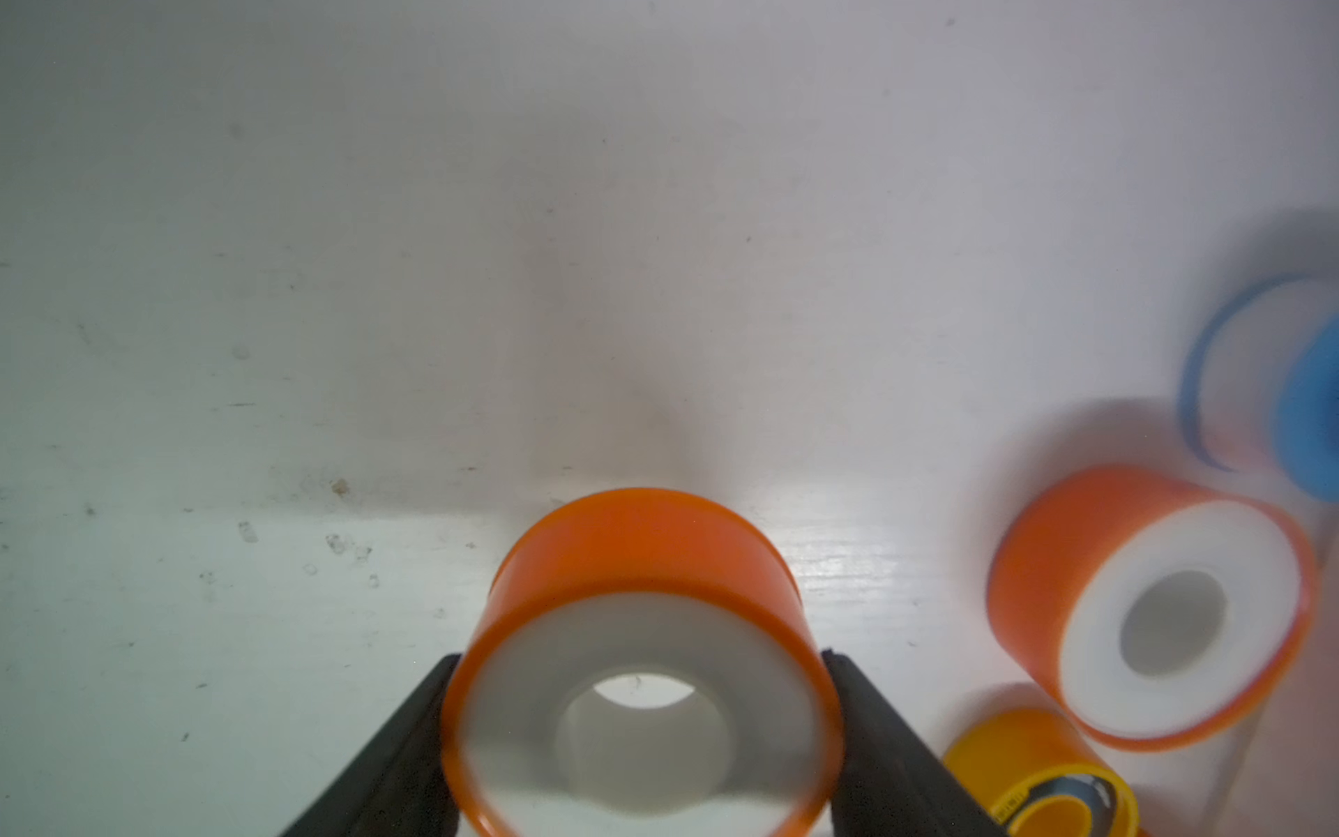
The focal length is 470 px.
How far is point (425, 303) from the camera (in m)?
0.114
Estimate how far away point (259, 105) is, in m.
0.103
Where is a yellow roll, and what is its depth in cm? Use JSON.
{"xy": [1025, 765], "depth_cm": 14.2}
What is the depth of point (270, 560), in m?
0.126
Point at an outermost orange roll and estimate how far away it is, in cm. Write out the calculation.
Pixel: (1113, 623)
Edges: (1109, 744), (1183, 482)
Apparent span = √((1183 − 1109)² + (744 − 482)²) = 272 px
True span ≈ 7.2 cm
Distance from the camera = focal length × true span / apparent span = 470 × 7.2 / 272 = 12.4 cm
